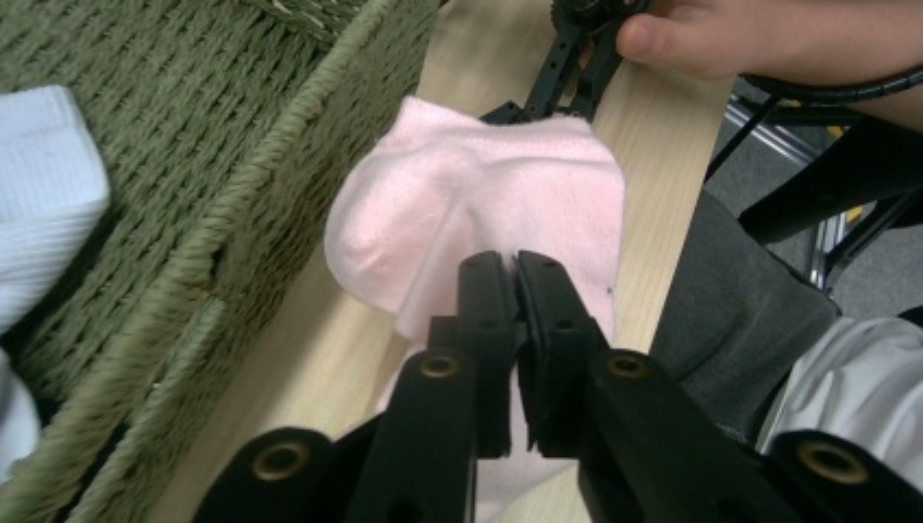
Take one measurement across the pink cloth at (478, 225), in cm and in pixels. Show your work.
Physical size ≈ 9.0 cm
Endpoints: (331, 214), (620, 236)
Apparent size = √((620 − 331)² + (236 − 214)²) = 290 px
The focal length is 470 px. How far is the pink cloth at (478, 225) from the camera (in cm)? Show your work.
Depth = focal length × physical size / apparent size = 470 × 9.0 / 290 = 14.6 cm
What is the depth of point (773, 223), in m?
0.51
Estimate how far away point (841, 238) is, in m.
1.14
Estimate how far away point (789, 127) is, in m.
1.21
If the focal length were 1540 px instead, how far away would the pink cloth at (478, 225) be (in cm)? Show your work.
Depth = focal length × physical size / apparent size = 1540 × 9.0 / 290 = 47.8 cm
